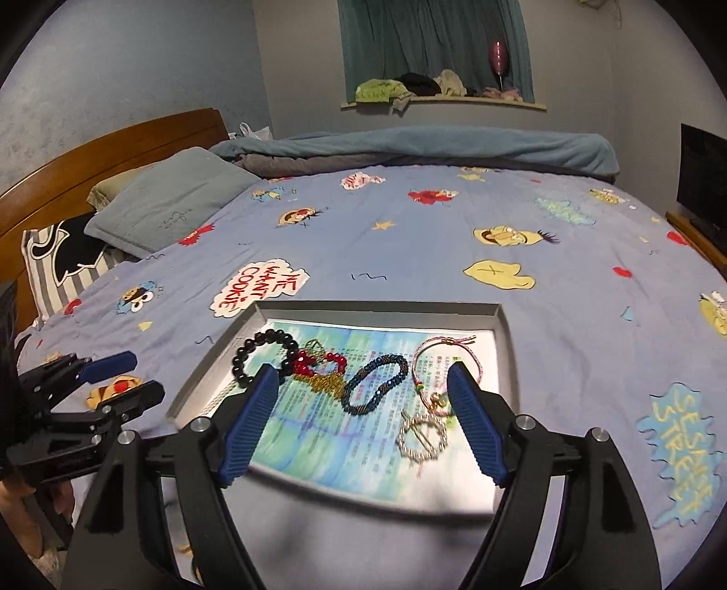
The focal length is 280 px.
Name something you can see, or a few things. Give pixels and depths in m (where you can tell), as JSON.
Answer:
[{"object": "black bead bracelet", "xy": [263, 354]}, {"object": "pearl ring brooch", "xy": [422, 438]}, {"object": "dark blue bracelet", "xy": [375, 384]}, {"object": "grey tray", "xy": [506, 350], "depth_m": 0.217}, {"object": "pink cord bracelet", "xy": [447, 363]}, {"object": "pillow", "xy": [172, 200], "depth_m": 0.774}]

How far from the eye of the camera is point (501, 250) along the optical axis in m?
0.404

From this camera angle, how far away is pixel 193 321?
37.5 cm

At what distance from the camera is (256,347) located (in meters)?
0.320

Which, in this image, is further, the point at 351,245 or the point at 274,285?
the point at 351,245

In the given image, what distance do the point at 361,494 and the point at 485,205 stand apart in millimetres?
611

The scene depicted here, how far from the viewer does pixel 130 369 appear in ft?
0.584

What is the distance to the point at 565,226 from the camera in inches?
17.33

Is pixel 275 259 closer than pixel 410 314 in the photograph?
No

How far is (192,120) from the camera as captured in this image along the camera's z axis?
1193 mm

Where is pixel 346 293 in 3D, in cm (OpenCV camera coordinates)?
(-1.7, -0.5, 37.5)

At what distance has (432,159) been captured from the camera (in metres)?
0.958

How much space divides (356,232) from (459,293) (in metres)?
0.273

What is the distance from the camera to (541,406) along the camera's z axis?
0.609 feet

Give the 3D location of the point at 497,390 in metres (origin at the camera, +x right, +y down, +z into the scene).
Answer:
(0.118, 0.079, 0.209)

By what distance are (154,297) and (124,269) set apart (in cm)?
30.5

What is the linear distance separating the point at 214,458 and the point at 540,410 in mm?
233

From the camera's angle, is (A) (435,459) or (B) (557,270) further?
(B) (557,270)
